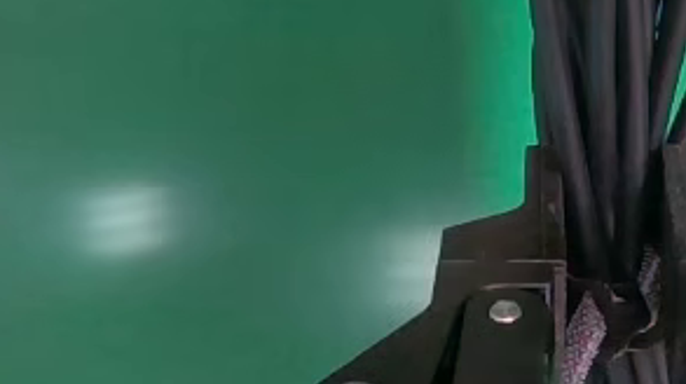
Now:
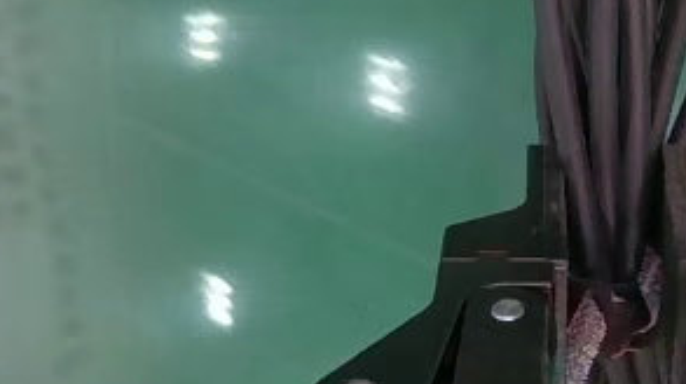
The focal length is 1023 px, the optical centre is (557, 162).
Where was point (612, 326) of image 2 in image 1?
moved
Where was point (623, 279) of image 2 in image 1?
moved
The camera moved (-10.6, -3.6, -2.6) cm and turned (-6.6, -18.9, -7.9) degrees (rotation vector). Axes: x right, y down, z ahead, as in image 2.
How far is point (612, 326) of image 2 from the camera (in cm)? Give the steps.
In image 1: it moved, so can't triangulate
Depth ≈ 15.7 cm
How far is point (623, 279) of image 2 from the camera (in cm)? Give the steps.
In image 1: it moved, so can't triangulate
Depth ≈ 15.9 cm
